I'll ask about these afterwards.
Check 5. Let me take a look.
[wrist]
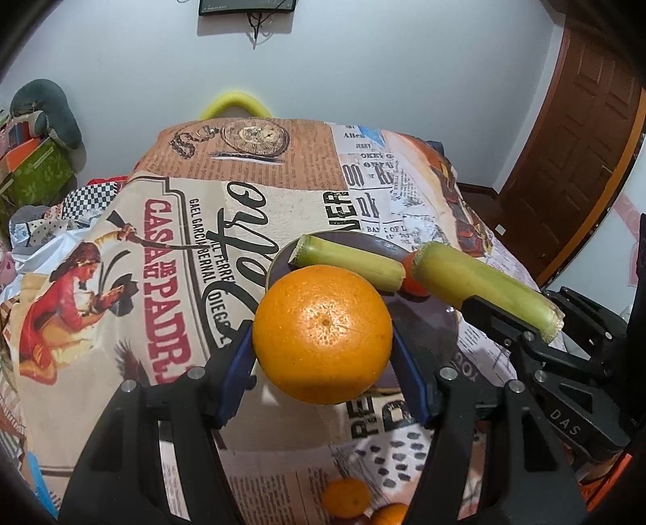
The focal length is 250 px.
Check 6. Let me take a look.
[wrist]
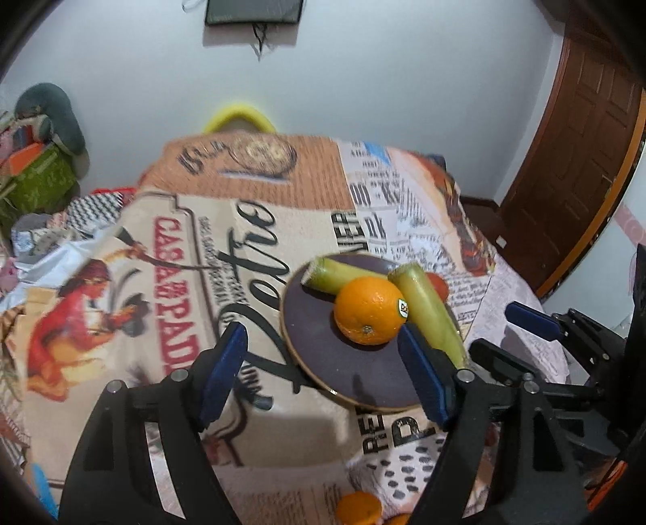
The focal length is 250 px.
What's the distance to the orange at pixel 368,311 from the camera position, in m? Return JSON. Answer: {"result_m": 0.195}
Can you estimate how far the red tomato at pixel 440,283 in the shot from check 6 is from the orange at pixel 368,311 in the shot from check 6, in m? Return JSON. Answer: {"result_m": 0.107}
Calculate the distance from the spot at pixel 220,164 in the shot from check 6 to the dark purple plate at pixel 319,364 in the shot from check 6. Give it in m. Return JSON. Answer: {"result_m": 0.339}
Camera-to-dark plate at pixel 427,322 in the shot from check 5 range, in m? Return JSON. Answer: {"result_m": 0.234}
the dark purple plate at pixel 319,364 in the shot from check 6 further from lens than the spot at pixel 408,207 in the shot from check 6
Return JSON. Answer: {"result": false}
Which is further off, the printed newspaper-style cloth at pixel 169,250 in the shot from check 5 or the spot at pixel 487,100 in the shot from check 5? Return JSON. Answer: {"result": "spot at pixel 487,100 in the shot from check 5"}
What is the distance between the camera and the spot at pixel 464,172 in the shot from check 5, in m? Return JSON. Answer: {"result_m": 1.615}
